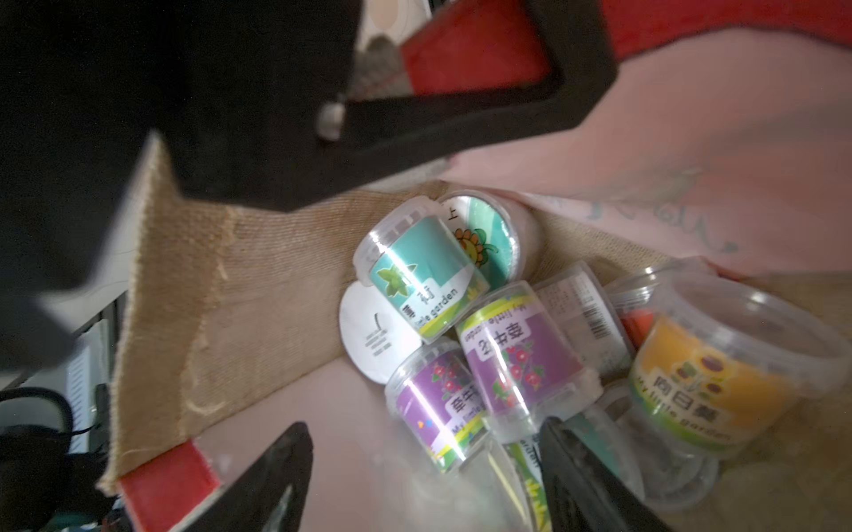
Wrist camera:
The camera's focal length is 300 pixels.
(1) From the camera's view, if the gripper moved a little rightward, would the space between it and the purple-labelled jar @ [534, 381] get smaller or larger?
Solution: Smaller
(2) Would it be wrong to say the gripper is to the right of the purple-labelled jar in the wrist camera image?
Solution: Yes
